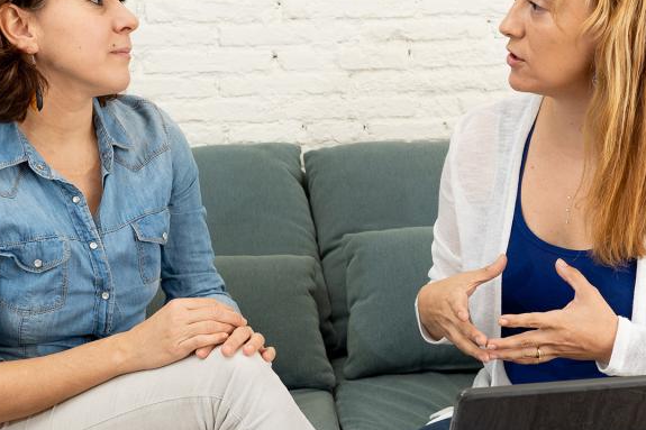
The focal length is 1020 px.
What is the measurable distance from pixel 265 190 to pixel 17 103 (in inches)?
36.6

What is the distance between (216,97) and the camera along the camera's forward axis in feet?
9.25

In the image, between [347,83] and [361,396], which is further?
[347,83]

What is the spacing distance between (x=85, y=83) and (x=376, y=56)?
1.23m

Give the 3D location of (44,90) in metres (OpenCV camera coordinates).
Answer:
(-0.47, -0.21, 1.74)

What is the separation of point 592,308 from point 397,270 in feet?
3.12

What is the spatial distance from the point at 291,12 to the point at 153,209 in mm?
1141

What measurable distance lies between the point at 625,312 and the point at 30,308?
3.08ft

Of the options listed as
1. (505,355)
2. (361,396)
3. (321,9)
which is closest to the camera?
(505,355)

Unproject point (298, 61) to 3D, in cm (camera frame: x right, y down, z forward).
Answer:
(-7, -42, 280)

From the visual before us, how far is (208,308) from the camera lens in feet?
5.03

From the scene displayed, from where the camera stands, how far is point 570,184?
65.3 inches

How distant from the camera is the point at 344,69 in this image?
9.21 ft

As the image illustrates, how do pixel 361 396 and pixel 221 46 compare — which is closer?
pixel 361 396

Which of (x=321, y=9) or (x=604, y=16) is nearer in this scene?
(x=604, y=16)

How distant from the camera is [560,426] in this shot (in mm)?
1009

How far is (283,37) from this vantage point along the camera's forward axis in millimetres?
2790

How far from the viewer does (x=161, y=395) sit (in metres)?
1.46

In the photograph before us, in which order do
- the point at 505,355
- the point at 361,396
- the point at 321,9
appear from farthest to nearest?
the point at 321,9
the point at 361,396
the point at 505,355

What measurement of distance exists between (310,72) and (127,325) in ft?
3.99

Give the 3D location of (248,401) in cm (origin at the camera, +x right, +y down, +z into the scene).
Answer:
(-11, 27, 146)

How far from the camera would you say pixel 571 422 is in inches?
39.7

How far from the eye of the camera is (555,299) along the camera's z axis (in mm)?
1625
